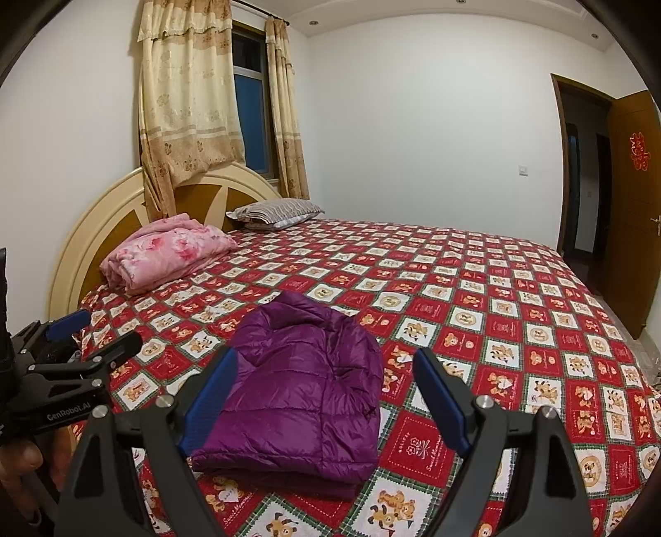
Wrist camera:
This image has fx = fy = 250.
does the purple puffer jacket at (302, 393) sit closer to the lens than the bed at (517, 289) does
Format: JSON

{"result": true}

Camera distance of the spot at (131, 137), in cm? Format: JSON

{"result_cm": 89.8}

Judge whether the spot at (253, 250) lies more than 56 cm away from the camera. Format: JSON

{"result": true}

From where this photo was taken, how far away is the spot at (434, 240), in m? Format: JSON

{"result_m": 1.130}

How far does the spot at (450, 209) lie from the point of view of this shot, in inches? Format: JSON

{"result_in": 77.7}

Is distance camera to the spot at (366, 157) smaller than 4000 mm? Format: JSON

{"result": true}

